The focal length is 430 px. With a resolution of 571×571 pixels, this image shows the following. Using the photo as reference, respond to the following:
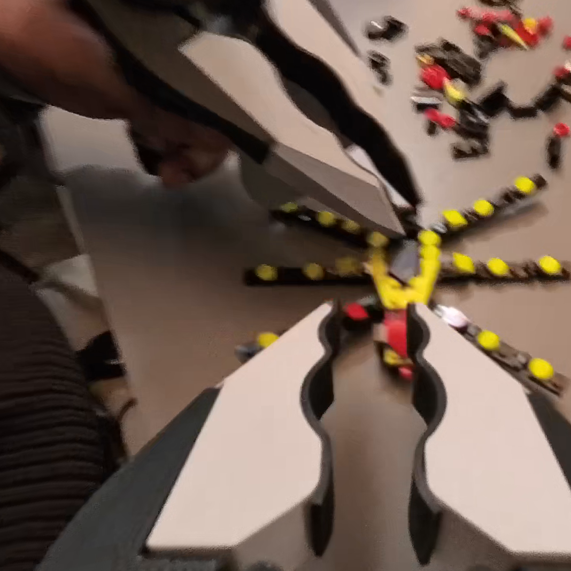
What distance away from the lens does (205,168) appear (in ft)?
0.754

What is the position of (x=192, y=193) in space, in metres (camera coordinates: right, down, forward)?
(-0.049, -0.051, 0.278)

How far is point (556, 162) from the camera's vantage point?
0.716 ft

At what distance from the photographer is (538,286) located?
18.7 cm

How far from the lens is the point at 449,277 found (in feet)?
0.652

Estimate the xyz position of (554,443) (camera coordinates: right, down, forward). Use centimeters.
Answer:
(5.0, 2.9, 6.9)

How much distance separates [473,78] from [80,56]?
21.1 centimetres

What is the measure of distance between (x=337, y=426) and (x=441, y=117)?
19.2cm

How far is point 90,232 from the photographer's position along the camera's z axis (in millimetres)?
279

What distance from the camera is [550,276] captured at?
0.186 meters

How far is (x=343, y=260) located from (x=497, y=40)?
198 mm

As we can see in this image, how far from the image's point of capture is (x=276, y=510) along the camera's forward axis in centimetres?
6.6

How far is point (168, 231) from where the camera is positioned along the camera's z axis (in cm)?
26.5

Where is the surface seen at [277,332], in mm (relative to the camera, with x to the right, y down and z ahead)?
(-1, 24, 211)

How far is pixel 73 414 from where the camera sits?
185 mm
